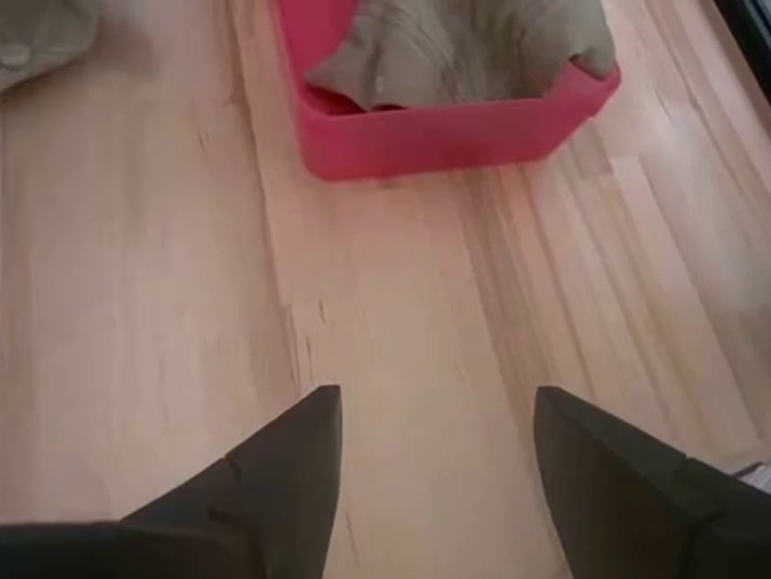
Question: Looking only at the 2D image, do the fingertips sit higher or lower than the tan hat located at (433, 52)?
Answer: lower

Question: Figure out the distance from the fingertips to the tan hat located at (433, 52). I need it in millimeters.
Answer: 232 mm

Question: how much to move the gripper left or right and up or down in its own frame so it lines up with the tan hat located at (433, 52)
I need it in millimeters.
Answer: 9 mm to the right; 80 mm up

